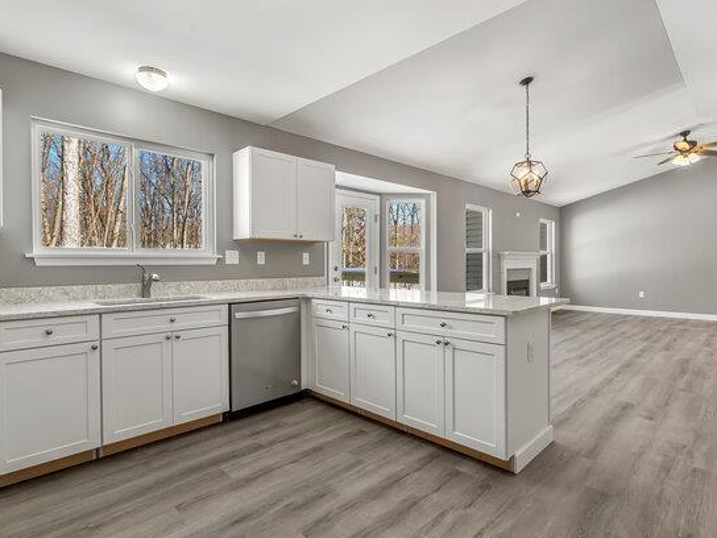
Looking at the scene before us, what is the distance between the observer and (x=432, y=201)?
5652 mm

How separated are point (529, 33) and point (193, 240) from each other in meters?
3.10

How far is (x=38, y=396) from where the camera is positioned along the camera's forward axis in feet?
7.32

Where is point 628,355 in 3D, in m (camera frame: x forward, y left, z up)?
(4.76, -3.30, -1.06)

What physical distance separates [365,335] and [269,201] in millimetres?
1463

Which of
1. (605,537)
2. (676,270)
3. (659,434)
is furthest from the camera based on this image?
(676,270)

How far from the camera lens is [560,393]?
3.46 metres

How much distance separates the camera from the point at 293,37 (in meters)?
2.47

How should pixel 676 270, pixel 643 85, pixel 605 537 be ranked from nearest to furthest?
pixel 605 537
pixel 643 85
pixel 676 270

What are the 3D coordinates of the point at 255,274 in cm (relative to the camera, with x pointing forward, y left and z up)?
(378, 96, -5)

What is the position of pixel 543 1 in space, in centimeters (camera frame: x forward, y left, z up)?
(257, -123, 176)

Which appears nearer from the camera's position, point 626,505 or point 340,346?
point 626,505

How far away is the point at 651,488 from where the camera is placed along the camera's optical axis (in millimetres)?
2008

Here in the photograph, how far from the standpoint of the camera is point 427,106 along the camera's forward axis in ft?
12.5

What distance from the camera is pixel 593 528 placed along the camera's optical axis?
5.67 ft

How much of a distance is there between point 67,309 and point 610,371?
4711 mm

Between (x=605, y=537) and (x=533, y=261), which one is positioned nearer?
(x=605, y=537)

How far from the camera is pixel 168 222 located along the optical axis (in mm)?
3347

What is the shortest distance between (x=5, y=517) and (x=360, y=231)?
4.11 m

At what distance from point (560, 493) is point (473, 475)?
434mm

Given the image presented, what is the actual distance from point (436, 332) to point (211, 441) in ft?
5.40

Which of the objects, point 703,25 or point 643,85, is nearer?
point 703,25

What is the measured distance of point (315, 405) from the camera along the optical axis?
331 centimetres
